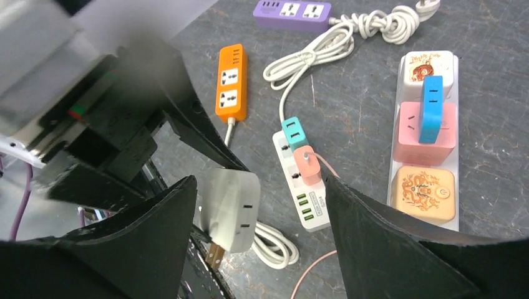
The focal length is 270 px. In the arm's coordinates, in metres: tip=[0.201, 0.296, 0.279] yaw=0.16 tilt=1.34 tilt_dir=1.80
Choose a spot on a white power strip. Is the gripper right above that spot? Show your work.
White power strip: pixel (307, 194)
Where the gripper would land: (312, 240)
Error right in the image ≈ 0.000 m
Error up in the image ≈ 0.058 m
Image right, in the arm's axes = (cos(yaw), sin(yaw)) = (cos(0.16), sin(0.16)) = (0.987, 0.159)
Image up, in the arm's axes = (-sin(yaw), cos(yaw)) = (-0.159, 0.987)
Move = error right · image right + error up · image up = 0.000 · (0.987, 0.159) + 0.058 · (-0.159, 0.987) = (-0.009, 0.057) m
Goal = tip + move = (0.201, 0.296) + (-0.009, 0.057) = (0.192, 0.353) m
Distance to move = √((-0.009)² + 0.057²) = 0.058 m
Lined up (within 0.02 m)? 0.058 ≥ 0.02, so no
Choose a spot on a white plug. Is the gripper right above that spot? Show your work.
White plug: pixel (232, 187)
Where the gripper would land: (312, 240)
Error right in the image ≈ -0.028 m
Error up in the image ≈ 0.008 m
Image right, in the arm's axes = (cos(yaw), sin(yaw)) = (cos(0.16), sin(0.16)) = (0.987, 0.159)
Image up, in the arm's axes = (-sin(yaw), cos(yaw)) = (-0.159, 0.987)
Move = error right · image right + error up · image up = -0.028 · (0.987, 0.159) + 0.008 · (-0.159, 0.987) = (-0.029, 0.003) m
Goal = tip + move = (0.201, 0.296) + (-0.029, 0.003) = (0.172, 0.299) m
Distance to move = √((-0.029)² + 0.003²) = 0.029 m
Lined up (within 0.02 m)? 0.029 ≥ 0.02, so no
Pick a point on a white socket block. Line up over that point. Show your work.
White socket block: pixel (425, 63)
Where the gripper would land: (312, 240)
Error right in the image ≈ 0.170 m
Error up in the image ≈ 0.202 m
Image right, in the arm's axes = (cos(yaw), sin(yaw)) = (cos(0.16), sin(0.16)) = (0.987, 0.159)
Image up, in the arm's axes = (-sin(yaw), cos(yaw)) = (-0.159, 0.987)
Move = error right · image right + error up · image up = 0.170 · (0.987, 0.159) + 0.202 · (-0.159, 0.987) = (0.136, 0.226) m
Goal = tip + move = (0.201, 0.296) + (0.136, 0.226) = (0.337, 0.522) m
Distance to move = √(0.136² + 0.226²) = 0.264 m
Already lined up (within 0.02 m)? 0.264 ≥ 0.02, so no
